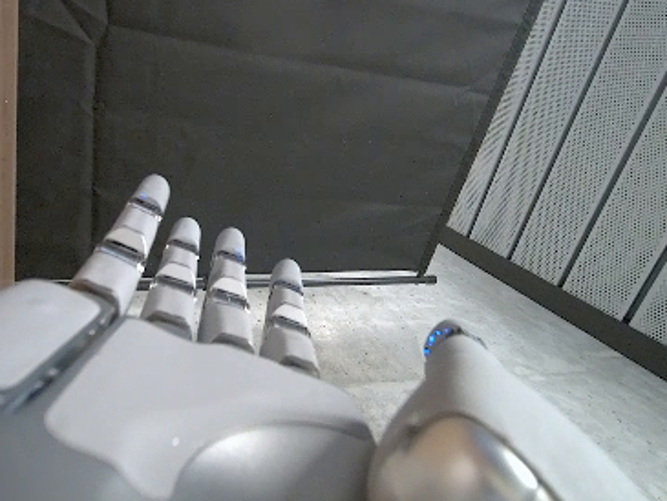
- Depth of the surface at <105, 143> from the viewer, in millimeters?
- about 556 mm
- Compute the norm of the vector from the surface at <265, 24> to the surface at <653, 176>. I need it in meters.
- about 1.19 m
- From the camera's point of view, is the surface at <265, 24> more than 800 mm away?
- no
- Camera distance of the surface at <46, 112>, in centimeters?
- about 50 cm
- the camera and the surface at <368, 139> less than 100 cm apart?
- yes
